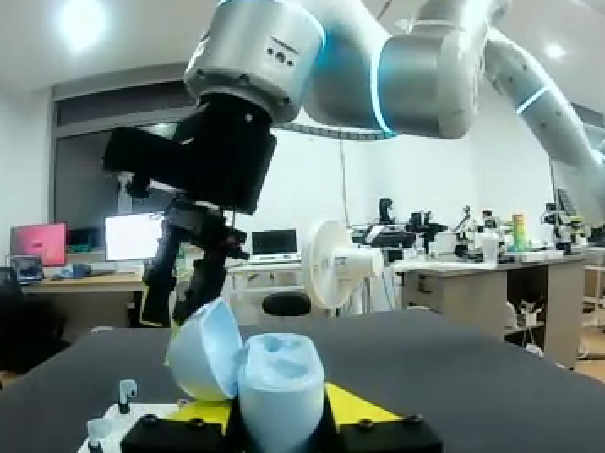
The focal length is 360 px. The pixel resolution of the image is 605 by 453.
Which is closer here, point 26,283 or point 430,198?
point 26,283

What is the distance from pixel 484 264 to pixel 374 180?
1369 millimetres

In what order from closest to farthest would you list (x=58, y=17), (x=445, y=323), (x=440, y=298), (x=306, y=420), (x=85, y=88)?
1. (x=306, y=420)
2. (x=445, y=323)
3. (x=440, y=298)
4. (x=58, y=17)
5. (x=85, y=88)

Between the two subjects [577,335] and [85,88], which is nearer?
[577,335]

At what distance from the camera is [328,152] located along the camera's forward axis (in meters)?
2.845

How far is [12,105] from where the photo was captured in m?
2.249

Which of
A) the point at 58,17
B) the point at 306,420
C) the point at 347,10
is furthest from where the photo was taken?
the point at 58,17

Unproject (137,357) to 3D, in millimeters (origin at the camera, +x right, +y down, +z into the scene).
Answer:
(-239, 189, 452)

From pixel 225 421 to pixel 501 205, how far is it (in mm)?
3333

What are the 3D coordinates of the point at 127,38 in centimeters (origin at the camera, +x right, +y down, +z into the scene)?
(-128.2, -145.7, 218.0)

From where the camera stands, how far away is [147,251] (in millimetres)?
2298

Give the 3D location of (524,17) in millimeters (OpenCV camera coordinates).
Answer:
(1693, -1601, 1953)

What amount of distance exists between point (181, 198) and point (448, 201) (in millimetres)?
2882

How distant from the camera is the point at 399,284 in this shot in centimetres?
204.2

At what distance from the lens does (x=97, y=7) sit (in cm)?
173.6

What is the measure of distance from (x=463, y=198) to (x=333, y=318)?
255.5 cm

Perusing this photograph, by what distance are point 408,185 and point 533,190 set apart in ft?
4.615

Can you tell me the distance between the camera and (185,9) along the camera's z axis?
2.023m

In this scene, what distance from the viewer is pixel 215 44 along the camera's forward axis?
0.231 metres

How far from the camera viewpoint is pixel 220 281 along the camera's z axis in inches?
8.45

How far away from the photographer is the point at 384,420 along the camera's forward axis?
0.085 meters

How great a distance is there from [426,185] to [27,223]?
3.413m

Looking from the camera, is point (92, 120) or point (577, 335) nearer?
point (577, 335)
